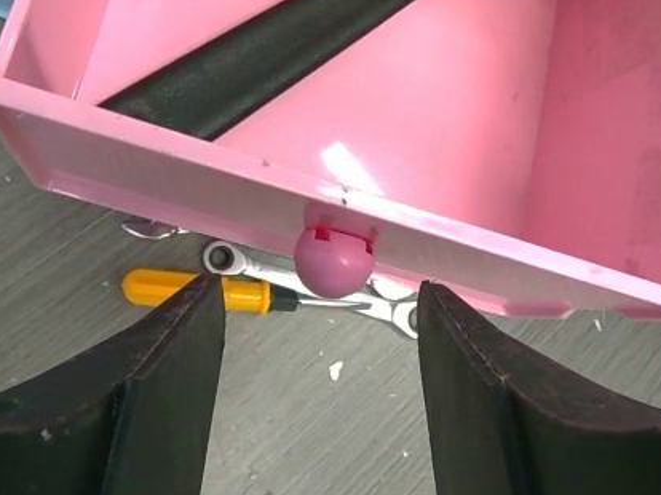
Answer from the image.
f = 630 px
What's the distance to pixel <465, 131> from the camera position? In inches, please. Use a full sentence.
From where the picture was taken, pixel <465, 131> is about 8in away.
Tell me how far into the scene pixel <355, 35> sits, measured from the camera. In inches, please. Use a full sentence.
From the lens, pixel <355, 35> is about 7in away.
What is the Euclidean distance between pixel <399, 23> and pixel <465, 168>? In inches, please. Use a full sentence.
Taking depth into account, pixel <399, 23> and pixel <465, 168> are 2in apart.
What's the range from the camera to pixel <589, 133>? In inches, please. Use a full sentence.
The camera's distance to pixel <589, 133> comes out to 7in.
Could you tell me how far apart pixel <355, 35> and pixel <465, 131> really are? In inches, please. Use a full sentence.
Pixel <355, 35> and pixel <465, 131> are 2in apart.
